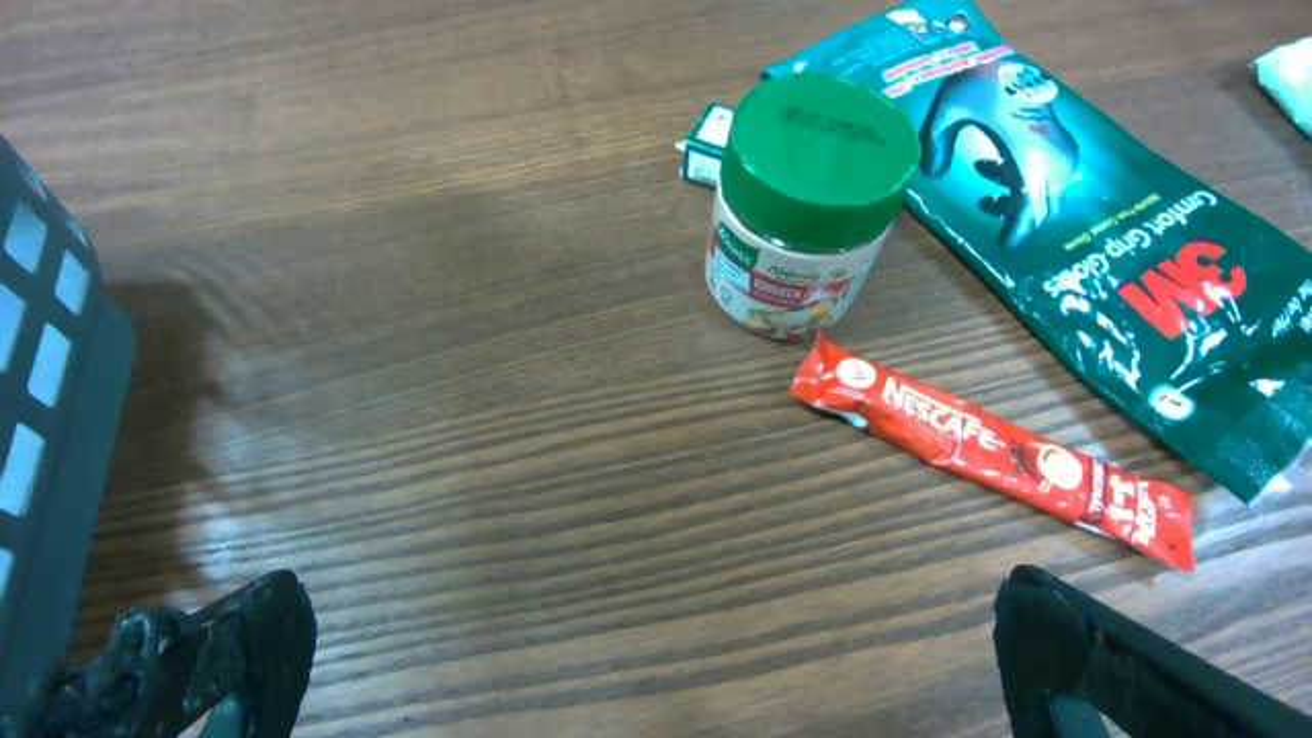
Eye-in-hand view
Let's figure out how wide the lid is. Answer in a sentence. I'd put it at 2.4 inches.
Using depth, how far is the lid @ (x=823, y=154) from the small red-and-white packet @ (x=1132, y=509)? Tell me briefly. 6.8 inches or so.
